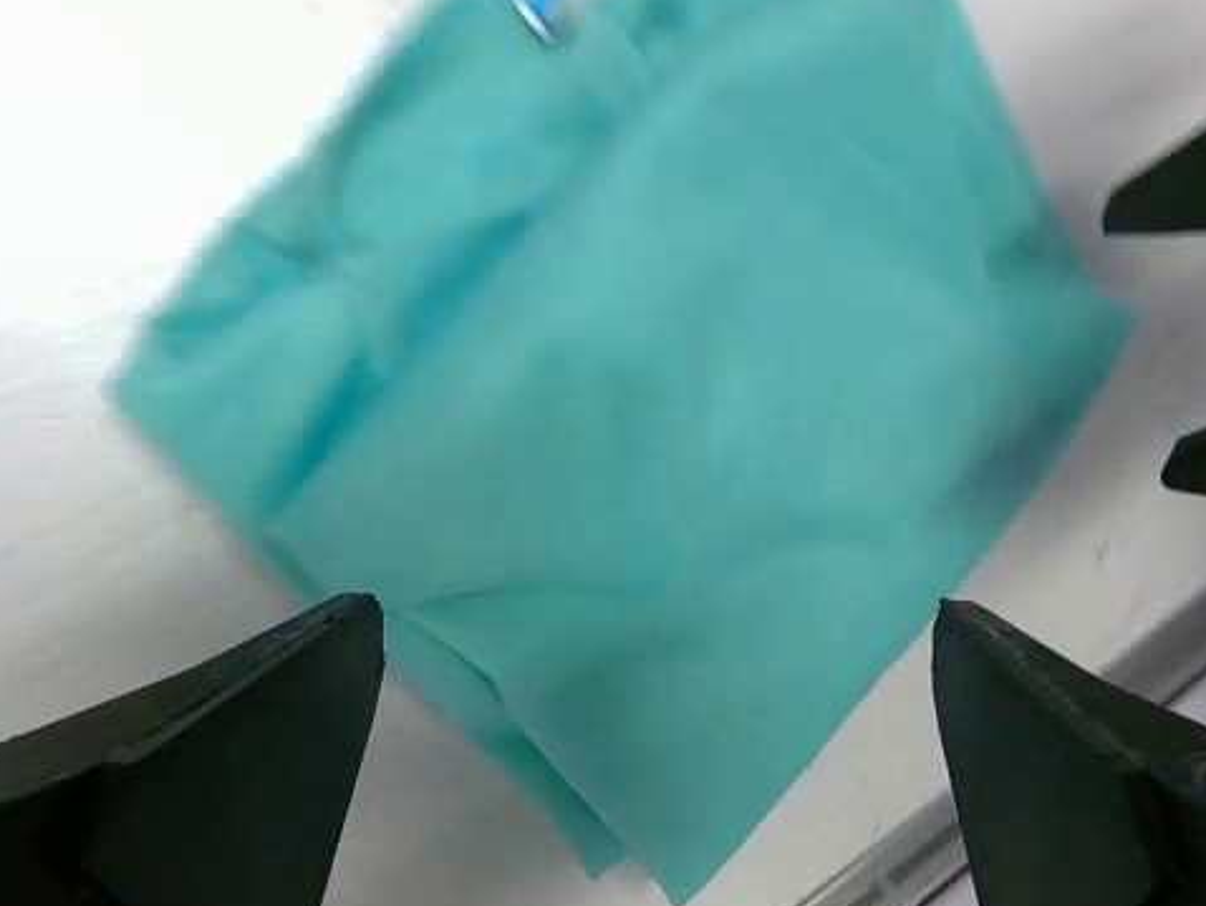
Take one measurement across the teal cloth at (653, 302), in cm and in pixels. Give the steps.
Real span: about 22.1 cm
Endpoints: (386, 55), (956, 584)
Span in pixels = sqrt((956 - 386)^2 + (584 - 55)^2) = 778 px
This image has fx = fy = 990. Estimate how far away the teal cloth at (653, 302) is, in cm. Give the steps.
Distance = focal length * real span / span in pixels = 990 * 22.1 / 778 = 28.1 cm
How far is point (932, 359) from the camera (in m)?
0.308
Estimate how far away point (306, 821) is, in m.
0.122
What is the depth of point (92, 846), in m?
0.080
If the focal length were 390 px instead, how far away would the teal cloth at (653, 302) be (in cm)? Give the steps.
Distance = focal length * real span / span in pixels = 390 * 22.1 / 778 = 11.1 cm
